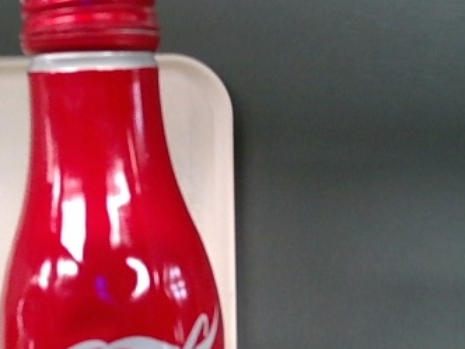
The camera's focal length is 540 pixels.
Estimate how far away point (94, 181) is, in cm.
9.9
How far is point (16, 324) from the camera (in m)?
0.105
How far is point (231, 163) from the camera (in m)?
0.304
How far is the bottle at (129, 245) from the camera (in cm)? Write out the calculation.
Actual size ≈ 3.7 cm
Opposite edges: (13, 250), (201, 243)
Apparent size = √((201 - 13)² + (250 - 243)²) = 188 px
Depth = focal length · actual size / apparent size = 540 · 3.7 / 188 = 10.6 cm
